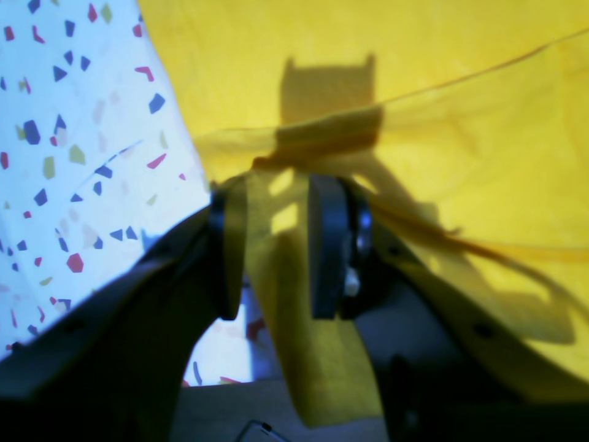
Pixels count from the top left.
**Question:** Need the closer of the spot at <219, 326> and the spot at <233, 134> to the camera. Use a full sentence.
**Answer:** Weighing the spot at <219, 326> against the spot at <233, 134> for camera distance, the nearer is the spot at <233, 134>.

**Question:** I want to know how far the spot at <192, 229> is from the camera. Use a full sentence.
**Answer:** From the viewpoint of this photo, the spot at <192, 229> is 9.4 cm away.

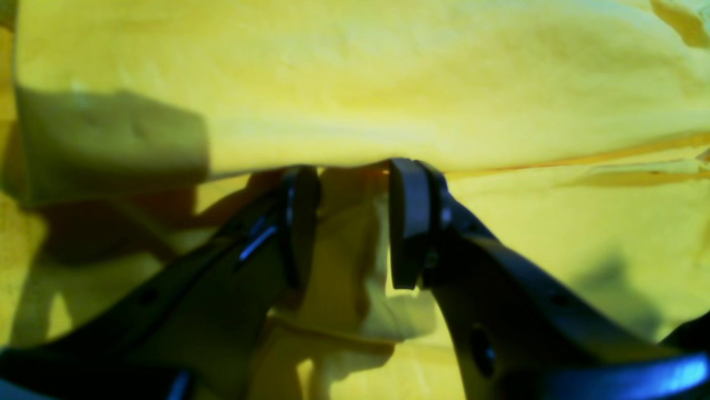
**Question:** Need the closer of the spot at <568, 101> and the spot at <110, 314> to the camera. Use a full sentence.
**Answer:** Weighing the spot at <568, 101> against the spot at <110, 314> for camera distance, the nearer is the spot at <110, 314>.

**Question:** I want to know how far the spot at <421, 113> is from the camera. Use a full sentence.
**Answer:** From the viewpoint of this photo, the spot at <421, 113> is 12.6 cm away.

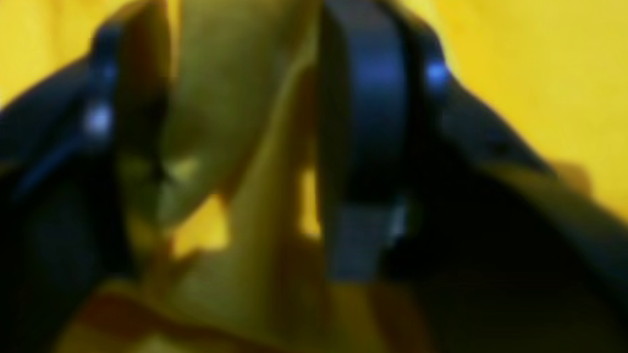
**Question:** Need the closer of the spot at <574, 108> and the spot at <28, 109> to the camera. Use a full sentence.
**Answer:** Weighing the spot at <574, 108> against the spot at <28, 109> for camera distance, the nearer is the spot at <28, 109>.

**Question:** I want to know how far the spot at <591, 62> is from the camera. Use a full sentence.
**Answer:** From the viewpoint of this photo, the spot at <591, 62> is 13.4 cm away.

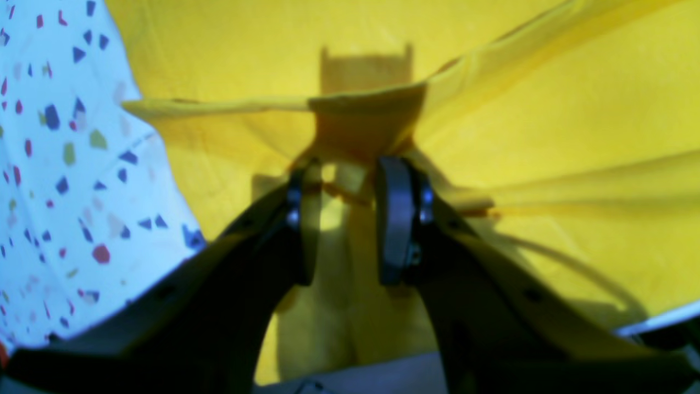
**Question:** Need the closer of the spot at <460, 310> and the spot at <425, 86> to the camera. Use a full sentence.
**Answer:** Weighing the spot at <460, 310> against the spot at <425, 86> for camera distance, the nearer is the spot at <460, 310>.

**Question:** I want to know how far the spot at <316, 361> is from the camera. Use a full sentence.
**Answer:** From the viewpoint of this photo, the spot at <316, 361> is 14.2 cm away.

